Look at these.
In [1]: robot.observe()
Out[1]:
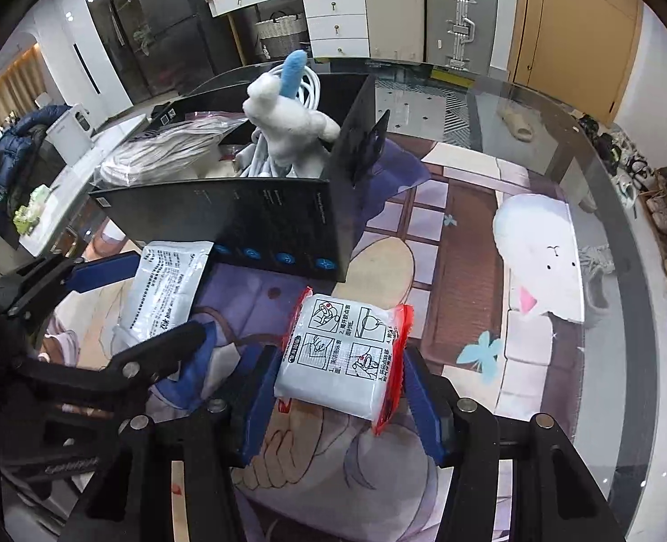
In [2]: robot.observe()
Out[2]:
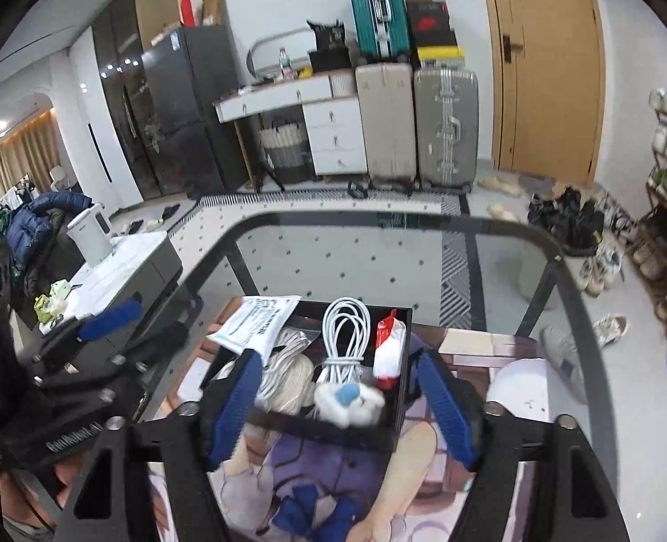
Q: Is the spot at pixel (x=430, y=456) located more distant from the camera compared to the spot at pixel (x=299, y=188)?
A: Nope.
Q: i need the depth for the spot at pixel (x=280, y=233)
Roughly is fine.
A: Close to 22 inches.
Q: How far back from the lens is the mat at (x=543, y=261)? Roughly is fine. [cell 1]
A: About 6 inches from the camera.
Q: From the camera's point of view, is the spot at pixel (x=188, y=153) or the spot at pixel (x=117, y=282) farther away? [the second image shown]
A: The spot at pixel (x=188, y=153) is the farther one.
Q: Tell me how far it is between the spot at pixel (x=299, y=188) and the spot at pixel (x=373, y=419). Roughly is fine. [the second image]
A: About 70 inches, straight-line.
